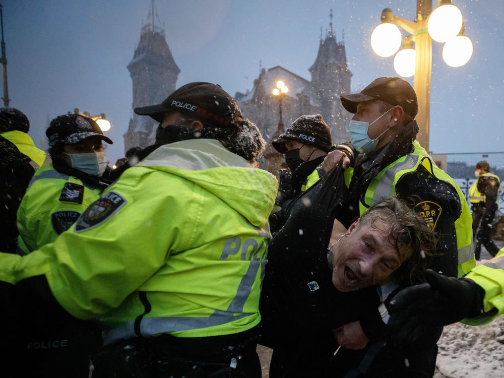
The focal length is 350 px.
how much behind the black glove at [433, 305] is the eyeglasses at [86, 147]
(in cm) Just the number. 45.3
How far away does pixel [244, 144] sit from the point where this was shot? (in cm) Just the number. 78.3
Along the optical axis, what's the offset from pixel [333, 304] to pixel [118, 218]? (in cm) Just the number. -25.4
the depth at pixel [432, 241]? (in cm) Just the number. 82.9
